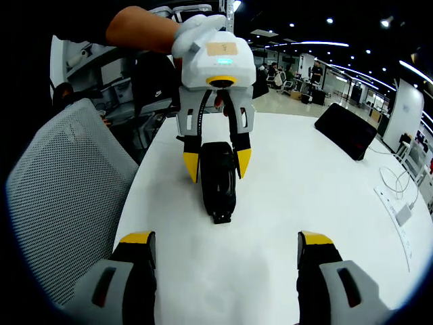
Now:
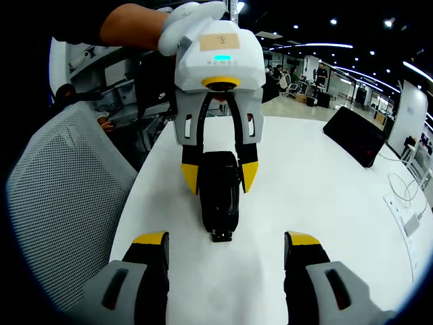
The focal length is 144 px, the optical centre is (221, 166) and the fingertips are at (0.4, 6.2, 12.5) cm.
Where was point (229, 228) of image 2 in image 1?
[228, 209]
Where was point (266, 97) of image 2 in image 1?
[256, 93]
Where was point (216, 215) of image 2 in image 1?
[216, 197]
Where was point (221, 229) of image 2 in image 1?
[221, 211]
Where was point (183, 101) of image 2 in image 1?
[185, 97]
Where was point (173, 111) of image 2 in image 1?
[174, 107]
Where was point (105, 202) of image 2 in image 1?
[108, 195]
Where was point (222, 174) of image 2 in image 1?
[220, 159]
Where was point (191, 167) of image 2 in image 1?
[192, 155]
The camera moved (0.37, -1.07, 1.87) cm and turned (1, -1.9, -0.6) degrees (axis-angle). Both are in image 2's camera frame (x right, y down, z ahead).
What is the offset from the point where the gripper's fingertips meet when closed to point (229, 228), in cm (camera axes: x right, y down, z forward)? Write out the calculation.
Match in image 1: (228, 209)
Lens distortion: too large to triangulate
Depth ≈ 15.7 cm
Right of the camera ≈ 0.9 cm
Down from the camera ≈ 7.3 cm
Offset = (right, down, depth) - fingertips = (0.9, 7.3, 15.7) - (0.4, 6.2, 12.5) = (0.5, 1.1, 3.2) cm
Between the fingers? no
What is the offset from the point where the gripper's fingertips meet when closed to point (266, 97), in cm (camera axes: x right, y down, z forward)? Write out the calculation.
Match in image 1: (256, 93)
Lens distortion: too large to triangulate
Depth ≈ 15.4 cm
Right of the camera ≈ 5.3 cm
Down from the camera ≈ -8.3 cm
Offset = (right, down, depth) - fingertips = (5.3, -8.3, 15.4) - (0.4, 6.2, 12.5) = (4.9, -14.5, 2.9) cm
Between the fingers? no
